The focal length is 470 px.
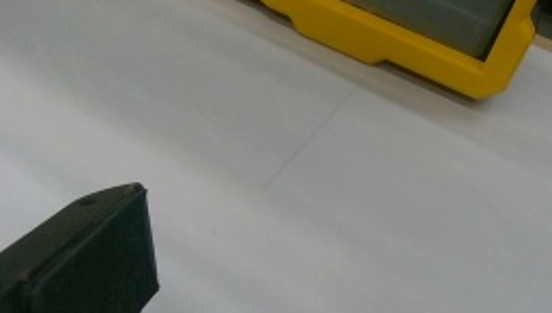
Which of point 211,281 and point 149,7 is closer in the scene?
point 211,281

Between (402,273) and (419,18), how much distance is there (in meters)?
0.159

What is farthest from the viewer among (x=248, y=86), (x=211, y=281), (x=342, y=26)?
(x=342, y=26)

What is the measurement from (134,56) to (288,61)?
8.1 centimetres

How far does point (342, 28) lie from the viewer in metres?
0.278

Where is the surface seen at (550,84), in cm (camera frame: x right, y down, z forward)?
(19.4, -5.2, 31.0)

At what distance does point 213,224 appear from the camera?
0.571 ft

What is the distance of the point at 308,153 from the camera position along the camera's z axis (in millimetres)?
213

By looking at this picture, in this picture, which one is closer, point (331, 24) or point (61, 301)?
point (61, 301)

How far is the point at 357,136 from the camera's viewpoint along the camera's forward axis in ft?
0.749

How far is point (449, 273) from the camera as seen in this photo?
0.562 feet

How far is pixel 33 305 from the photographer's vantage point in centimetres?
6.2

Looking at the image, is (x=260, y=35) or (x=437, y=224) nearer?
(x=437, y=224)

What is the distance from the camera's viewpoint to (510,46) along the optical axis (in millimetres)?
233

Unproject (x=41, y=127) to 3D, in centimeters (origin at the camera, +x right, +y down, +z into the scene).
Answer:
(-9.1, -1.1, 19.9)

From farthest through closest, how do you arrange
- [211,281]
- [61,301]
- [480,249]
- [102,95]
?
[102,95] → [480,249] → [211,281] → [61,301]

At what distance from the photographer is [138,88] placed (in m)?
0.228

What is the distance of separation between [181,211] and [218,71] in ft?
0.322

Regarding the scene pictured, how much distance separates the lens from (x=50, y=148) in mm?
191

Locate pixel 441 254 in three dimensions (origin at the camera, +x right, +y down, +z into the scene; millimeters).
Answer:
(66, 39, 178)

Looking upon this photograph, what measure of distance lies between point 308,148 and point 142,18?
13.2 cm

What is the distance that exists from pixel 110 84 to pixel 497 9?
0.197m

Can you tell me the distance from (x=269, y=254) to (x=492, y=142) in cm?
14.9
